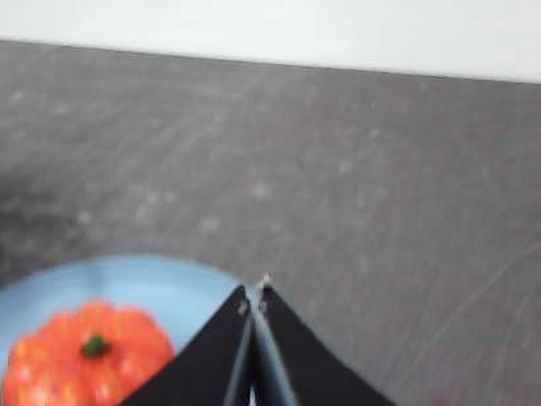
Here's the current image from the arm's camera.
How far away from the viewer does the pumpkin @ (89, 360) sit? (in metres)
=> 0.27
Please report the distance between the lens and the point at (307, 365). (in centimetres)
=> 9
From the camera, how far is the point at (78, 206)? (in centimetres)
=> 48
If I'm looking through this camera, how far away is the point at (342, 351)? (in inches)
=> 14
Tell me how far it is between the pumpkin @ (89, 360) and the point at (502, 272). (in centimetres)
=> 28
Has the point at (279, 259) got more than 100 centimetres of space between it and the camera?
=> nope
